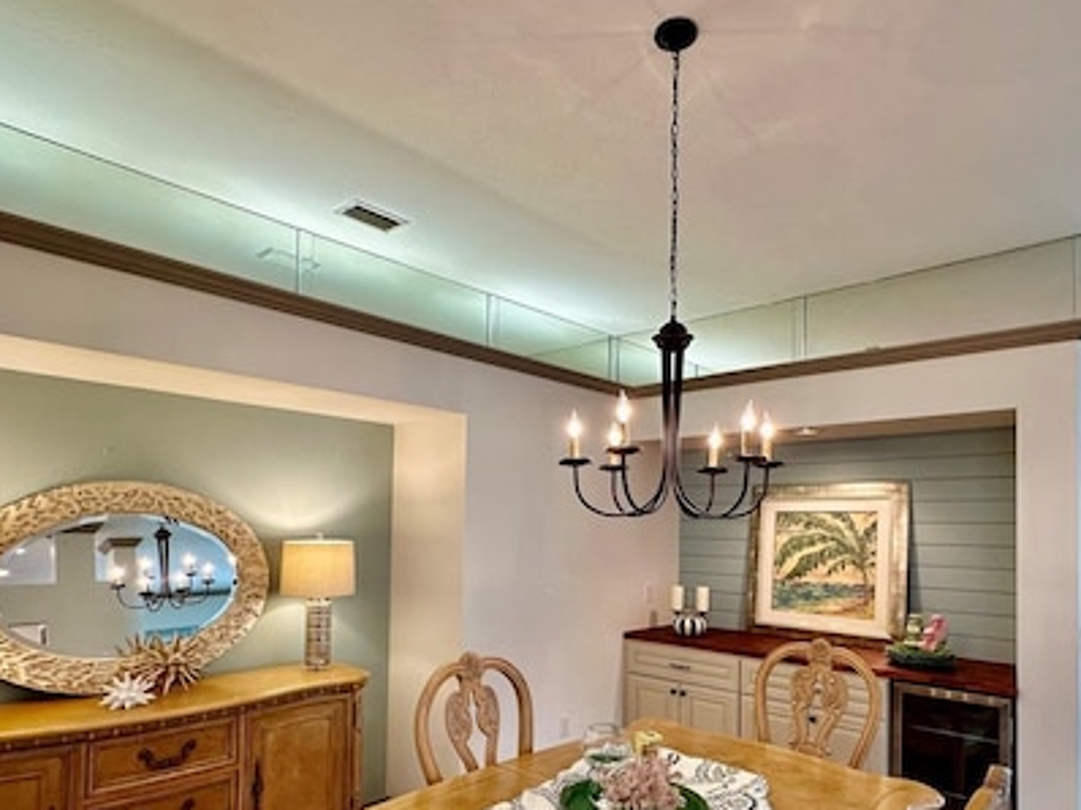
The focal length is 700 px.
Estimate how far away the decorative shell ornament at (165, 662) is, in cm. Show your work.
Opposite edges: (124, 668), (200, 668)
True span ≈ 32.7 cm
Span in pixels = 200 - 124 = 76 px
Distance = focal length · true span / span in pixels = 700 · 32.7 / 76 = 301.2 cm
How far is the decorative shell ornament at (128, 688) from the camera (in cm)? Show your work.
Opposite edges: (101, 699), (155, 699)
True span ≈ 20.9 cm
Span in pixels = 155 - 101 = 54 px
Distance = focal length · true span / span in pixels = 700 · 20.9 / 54 = 270.9 cm
